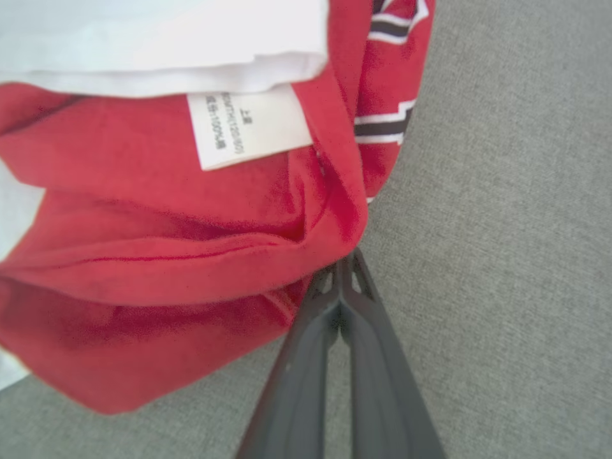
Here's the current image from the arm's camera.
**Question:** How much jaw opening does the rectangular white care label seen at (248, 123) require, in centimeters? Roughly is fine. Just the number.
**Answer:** 2

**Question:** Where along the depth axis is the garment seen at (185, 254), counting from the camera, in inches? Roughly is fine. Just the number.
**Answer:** 3

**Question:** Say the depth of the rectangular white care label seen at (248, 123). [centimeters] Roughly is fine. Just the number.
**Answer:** 9

